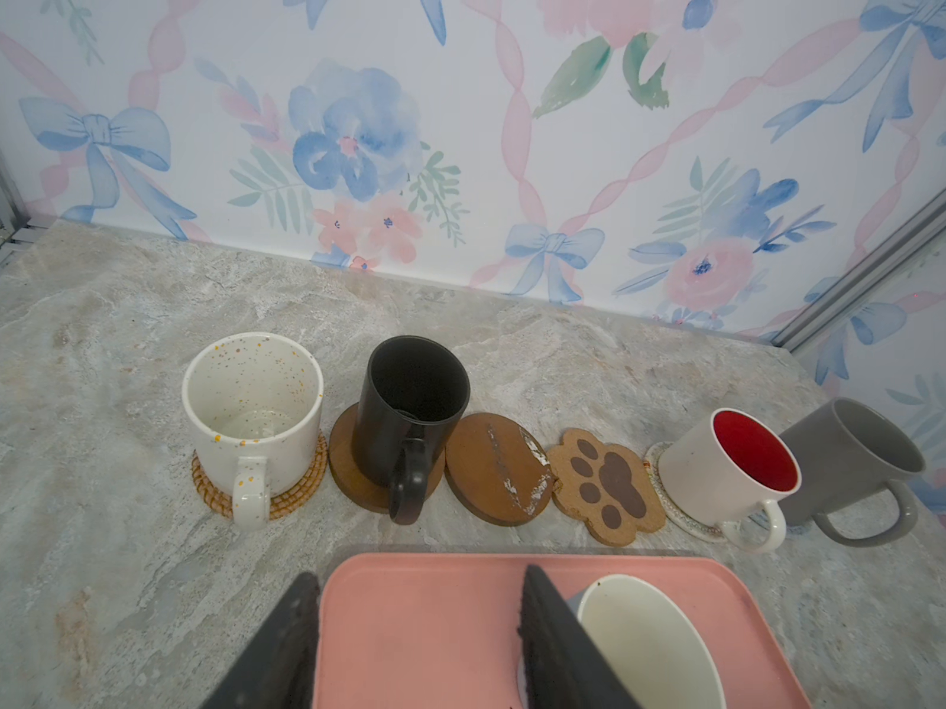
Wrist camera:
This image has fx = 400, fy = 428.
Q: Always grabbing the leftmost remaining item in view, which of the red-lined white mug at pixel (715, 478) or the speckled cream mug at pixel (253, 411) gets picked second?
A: the red-lined white mug
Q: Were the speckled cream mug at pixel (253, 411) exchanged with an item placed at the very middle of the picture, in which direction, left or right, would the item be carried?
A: left
